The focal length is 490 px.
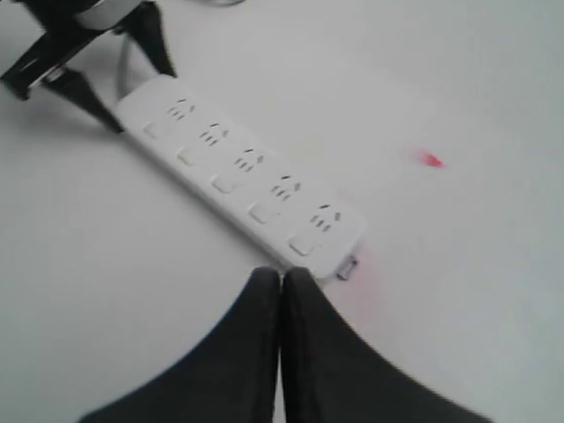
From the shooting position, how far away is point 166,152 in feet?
1.40

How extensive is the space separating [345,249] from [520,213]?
0.540 feet

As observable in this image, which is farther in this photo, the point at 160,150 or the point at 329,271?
the point at 160,150

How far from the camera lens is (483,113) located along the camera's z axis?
0.47 m

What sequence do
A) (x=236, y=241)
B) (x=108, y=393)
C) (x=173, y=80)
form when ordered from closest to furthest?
(x=108, y=393) → (x=236, y=241) → (x=173, y=80)

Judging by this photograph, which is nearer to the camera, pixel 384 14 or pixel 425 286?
pixel 425 286

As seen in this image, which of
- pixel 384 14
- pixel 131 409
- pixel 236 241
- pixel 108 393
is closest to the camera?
pixel 131 409

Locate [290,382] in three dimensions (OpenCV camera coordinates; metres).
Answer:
(0.002, 0.032, 0.093)

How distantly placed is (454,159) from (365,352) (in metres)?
0.41

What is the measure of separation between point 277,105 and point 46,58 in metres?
0.21

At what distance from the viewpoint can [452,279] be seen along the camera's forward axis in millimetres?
406

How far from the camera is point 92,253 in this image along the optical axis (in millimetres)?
421

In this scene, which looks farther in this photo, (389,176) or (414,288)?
(389,176)

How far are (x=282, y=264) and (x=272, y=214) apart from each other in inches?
1.76

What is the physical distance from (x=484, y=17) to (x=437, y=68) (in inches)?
3.57

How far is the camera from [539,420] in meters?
0.36

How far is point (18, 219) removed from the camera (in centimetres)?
43.5

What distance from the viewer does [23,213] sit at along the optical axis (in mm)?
437

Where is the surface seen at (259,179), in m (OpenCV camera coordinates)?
(-0.019, -0.027, 0.413)

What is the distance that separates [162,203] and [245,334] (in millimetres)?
370

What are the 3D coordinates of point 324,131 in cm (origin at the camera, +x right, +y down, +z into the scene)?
(4.1, -7.7, 47.0)

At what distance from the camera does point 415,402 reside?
6.3 cm

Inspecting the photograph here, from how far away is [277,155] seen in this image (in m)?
0.42
